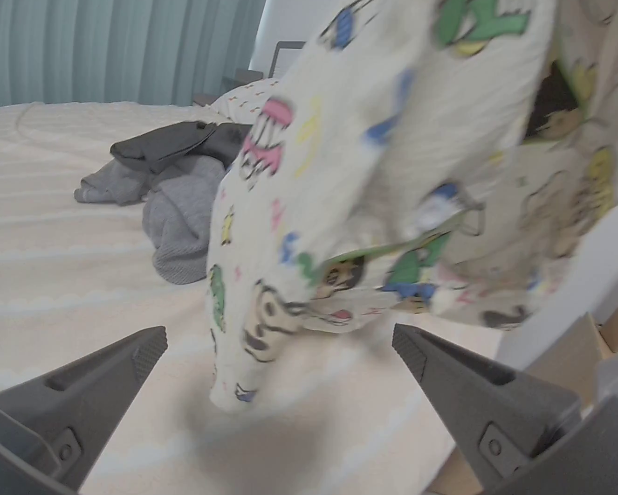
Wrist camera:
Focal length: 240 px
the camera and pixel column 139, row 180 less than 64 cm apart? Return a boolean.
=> true
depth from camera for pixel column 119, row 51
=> I'd say 78 cm.
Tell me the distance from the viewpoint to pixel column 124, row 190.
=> 29 cm.
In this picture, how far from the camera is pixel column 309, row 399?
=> 20 cm.
